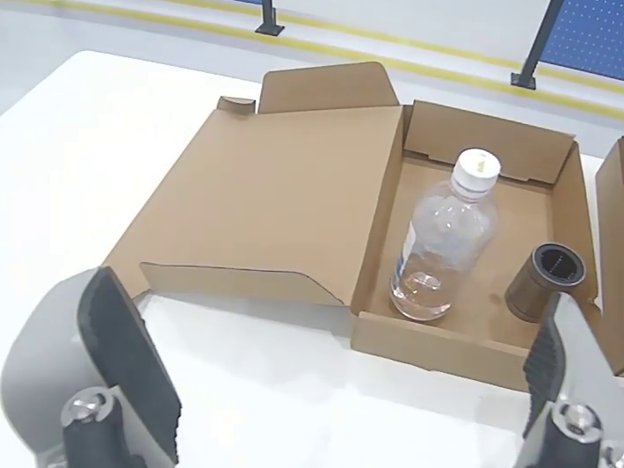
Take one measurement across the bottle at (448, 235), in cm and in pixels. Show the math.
Actual size ≈ 6.2 cm
Edges: (413, 214), (480, 254)
Size in pixels = √((480 − 413)² + (254 − 214)²) = 78 px
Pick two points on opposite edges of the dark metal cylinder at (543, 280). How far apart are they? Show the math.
Actual size ≈ 8.2 cm
Edges: (512, 312), (573, 251)
Size in pixels = √((573 − 512)² + (312 − 251)²) = 86 px
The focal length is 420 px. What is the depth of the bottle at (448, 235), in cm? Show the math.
Depth = focal length × actual size / size in pixels = 420 × 6.2 / 78 = 33.4 cm
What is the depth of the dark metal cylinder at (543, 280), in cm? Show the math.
Depth = focal length × actual size / size in pixels = 420 × 8.2 / 86 = 40.0 cm
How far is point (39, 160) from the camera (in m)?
0.526
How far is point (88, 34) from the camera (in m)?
2.279
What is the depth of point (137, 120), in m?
0.582
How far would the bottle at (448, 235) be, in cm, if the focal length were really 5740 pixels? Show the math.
Depth = focal length × actual size / size in pixels = 5740 × 6.2 / 78 = 456.3 cm
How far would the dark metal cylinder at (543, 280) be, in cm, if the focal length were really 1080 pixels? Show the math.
Depth = focal length × actual size / size in pixels = 1080 × 8.2 / 86 = 103.0 cm
